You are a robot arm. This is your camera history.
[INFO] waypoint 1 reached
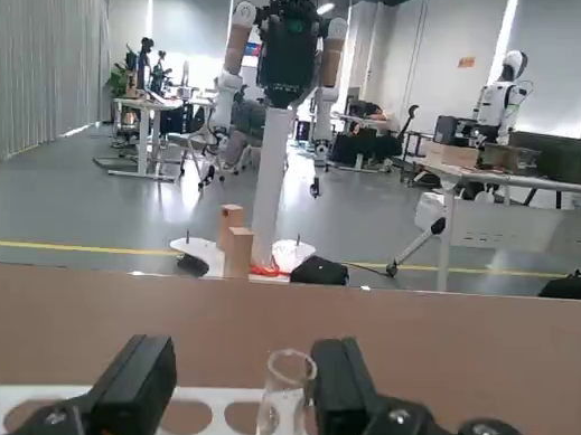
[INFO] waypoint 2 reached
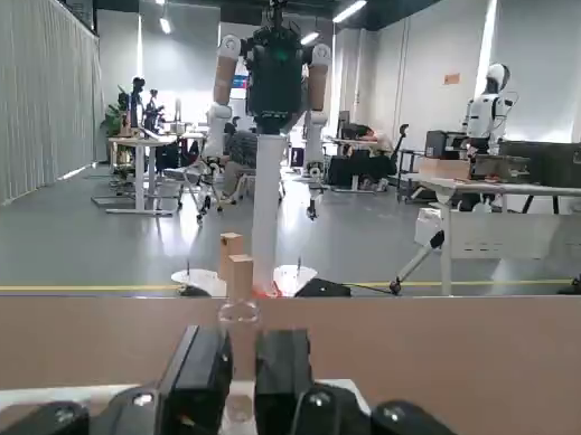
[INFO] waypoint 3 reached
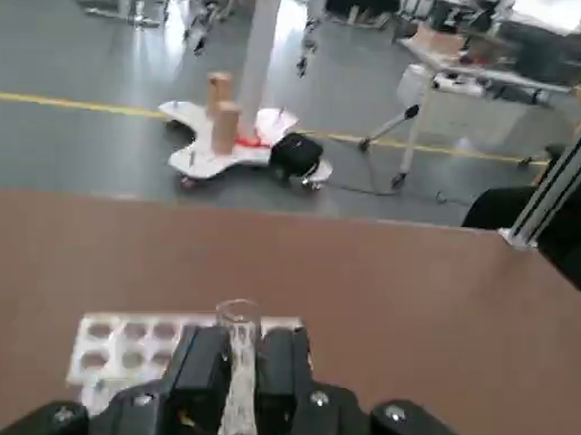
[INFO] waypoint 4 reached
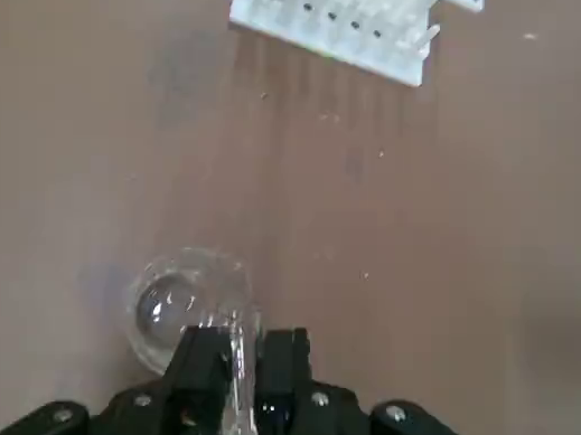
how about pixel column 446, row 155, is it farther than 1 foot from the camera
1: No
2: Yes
2: Yes
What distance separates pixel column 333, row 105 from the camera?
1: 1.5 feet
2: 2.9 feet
1: 1.5 feet
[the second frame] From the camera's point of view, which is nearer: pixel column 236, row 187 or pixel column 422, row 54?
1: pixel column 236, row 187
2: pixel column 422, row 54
1: pixel column 236, row 187
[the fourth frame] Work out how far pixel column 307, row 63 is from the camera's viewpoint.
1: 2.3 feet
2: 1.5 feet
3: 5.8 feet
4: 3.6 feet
2: 1.5 feet
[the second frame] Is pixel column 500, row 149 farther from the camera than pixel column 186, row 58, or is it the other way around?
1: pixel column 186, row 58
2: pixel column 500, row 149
1: pixel column 186, row 58
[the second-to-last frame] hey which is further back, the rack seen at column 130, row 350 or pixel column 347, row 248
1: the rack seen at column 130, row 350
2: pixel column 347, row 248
2: pixel column 347, row 248
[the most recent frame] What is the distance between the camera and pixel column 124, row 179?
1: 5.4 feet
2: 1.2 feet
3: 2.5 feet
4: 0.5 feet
2: 1.2 feet
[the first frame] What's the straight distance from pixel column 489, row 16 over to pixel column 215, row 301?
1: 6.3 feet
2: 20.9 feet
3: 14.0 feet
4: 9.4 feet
2: 20.9 feet
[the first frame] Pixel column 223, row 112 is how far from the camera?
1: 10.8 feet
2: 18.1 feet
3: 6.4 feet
3: 6.4 feet
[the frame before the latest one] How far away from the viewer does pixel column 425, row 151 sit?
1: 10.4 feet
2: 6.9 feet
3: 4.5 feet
1: 10.4 feet
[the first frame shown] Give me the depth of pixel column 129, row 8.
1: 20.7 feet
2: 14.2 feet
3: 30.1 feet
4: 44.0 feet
1: 20.7 feet
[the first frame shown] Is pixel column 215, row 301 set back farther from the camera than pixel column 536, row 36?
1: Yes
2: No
2: No
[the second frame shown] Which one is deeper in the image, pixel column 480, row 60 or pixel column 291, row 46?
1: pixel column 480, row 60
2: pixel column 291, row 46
1: pixel column 480, row 60
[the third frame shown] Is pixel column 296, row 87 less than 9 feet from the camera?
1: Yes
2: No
2: No
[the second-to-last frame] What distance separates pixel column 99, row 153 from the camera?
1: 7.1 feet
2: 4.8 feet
1: 7.1 feet
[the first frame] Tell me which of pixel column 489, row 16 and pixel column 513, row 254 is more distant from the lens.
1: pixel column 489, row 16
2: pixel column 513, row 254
1: pixel column 489, row 16
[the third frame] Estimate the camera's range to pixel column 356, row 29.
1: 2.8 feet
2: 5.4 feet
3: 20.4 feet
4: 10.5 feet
3: 20.4 feet
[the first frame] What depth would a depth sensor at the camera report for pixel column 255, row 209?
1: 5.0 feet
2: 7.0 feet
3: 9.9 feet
2: 7.0 feet
